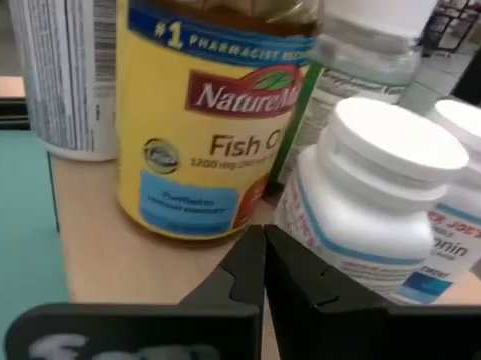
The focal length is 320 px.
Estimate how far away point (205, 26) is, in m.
0.090
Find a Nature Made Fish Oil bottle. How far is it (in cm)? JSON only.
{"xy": [213, 59], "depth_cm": 9.4}
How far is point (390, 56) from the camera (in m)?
0.133
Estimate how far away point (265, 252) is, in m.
0.082
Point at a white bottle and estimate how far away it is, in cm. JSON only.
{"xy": [370, 178], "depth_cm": 9.0}
